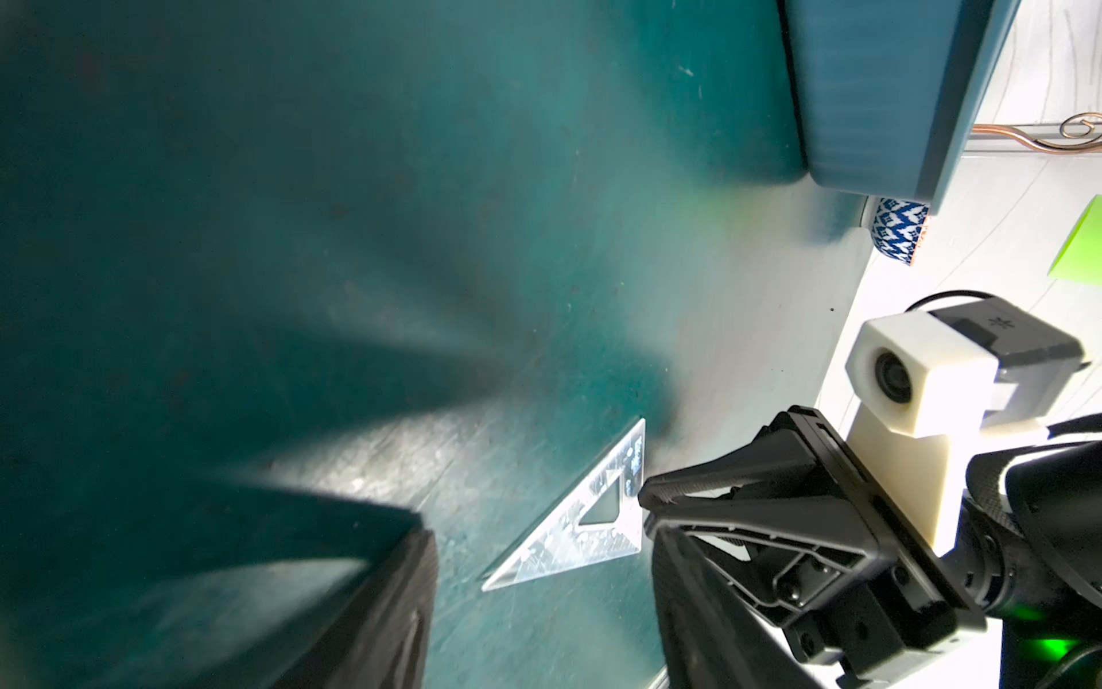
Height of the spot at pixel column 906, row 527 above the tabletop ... 9.1 centimeters
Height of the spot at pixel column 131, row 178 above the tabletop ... 0.0 centimeters
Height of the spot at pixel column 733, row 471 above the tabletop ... 3.2 centimeters
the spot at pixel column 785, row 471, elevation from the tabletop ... 4.9 centimeters
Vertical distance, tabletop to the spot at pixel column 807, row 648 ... 7.8 centimeters
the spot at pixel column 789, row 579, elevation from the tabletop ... 6.4 centimeters
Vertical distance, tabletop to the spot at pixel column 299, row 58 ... 0.0 centimeters
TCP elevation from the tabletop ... 2.1 centimeters
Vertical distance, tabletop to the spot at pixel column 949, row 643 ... 11.1 centimeters
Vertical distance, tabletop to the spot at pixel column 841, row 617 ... 8.4 centimeters
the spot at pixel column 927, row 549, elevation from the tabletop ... 9.8 centimeters
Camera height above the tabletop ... 6.8 centimeters
